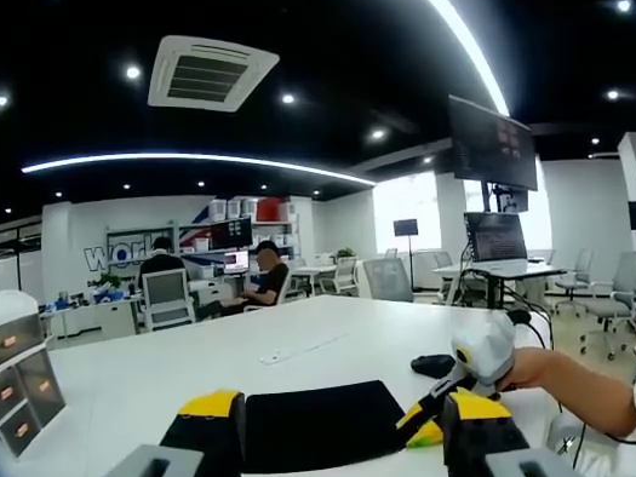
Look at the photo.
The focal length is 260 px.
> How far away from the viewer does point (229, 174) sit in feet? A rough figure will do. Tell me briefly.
Looks like 16 feet.
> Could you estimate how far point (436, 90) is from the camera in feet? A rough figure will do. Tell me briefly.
8 feet or so.
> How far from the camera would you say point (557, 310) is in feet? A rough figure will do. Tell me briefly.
Looks like 7 feet.
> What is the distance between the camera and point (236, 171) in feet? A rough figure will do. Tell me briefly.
Estimated at 16 feet.
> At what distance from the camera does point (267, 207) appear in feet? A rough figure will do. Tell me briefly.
19 feet.
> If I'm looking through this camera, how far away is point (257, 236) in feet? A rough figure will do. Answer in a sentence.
It's roughly 18 feet from the lens.
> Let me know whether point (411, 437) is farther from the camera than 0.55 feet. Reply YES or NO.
YES
